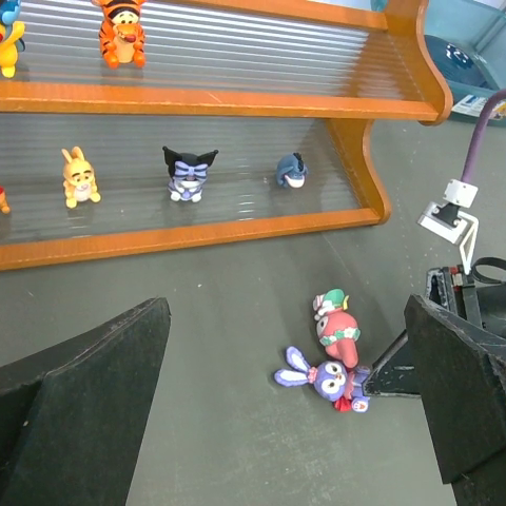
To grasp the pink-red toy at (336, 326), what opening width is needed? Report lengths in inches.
1.6 inches
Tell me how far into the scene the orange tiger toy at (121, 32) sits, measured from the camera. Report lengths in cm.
26.1 centimeters
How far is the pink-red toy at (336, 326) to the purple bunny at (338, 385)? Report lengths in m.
0.054 meters
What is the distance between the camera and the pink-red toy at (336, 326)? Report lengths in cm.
39.3 centimeters
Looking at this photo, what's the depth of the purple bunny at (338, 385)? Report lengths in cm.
38.0 centimeters
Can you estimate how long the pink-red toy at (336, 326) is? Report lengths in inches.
3.0 inches
